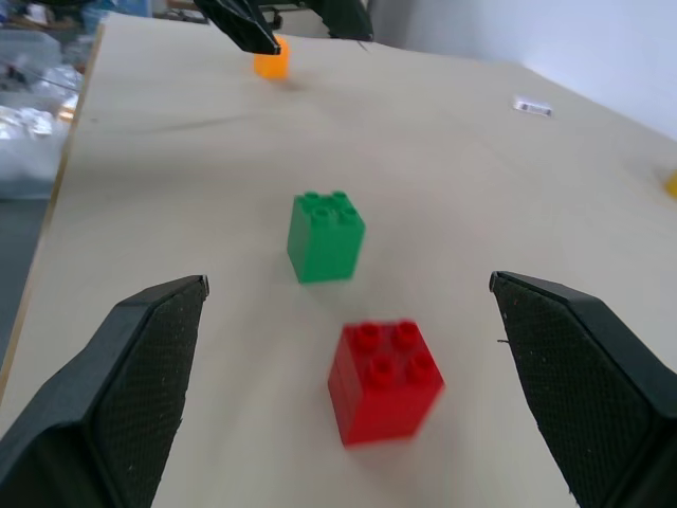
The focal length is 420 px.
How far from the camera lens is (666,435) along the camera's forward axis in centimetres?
5.5

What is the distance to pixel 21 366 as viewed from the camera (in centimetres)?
16.3

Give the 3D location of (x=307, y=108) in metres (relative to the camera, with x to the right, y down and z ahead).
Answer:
(-0.026, -0.152, 0.438)

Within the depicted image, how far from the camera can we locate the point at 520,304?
0.090 metres

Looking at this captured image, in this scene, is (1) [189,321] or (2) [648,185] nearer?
(1) [189,321]

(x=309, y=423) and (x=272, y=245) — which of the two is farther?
(x=272, y=245)

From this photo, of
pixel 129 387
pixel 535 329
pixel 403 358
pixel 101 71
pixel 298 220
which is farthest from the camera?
pixel 101 71

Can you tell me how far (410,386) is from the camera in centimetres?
14.3

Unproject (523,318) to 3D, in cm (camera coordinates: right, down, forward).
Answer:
(4.1, 1.4, 8.9)

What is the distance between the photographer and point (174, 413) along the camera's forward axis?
0.259ft

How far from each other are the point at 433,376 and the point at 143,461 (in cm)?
10.5

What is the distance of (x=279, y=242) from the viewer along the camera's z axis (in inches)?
9.93

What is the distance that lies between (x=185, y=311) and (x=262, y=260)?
14.8 cm

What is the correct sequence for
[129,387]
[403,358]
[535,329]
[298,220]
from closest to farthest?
[129,387], [535,329], [403,358], [298,220]

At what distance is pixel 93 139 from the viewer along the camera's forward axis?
0.312 meters

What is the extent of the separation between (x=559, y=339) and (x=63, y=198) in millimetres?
273

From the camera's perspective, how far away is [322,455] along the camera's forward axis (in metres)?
0.156

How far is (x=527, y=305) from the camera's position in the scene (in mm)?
87

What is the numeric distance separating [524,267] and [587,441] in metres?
0.226

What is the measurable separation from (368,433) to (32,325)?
5.88 inches

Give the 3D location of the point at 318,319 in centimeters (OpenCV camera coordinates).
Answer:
(-0.6, 3.3, 21.0)

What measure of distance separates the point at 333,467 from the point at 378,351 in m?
0.046

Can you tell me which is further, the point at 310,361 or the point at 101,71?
the point at 101,71
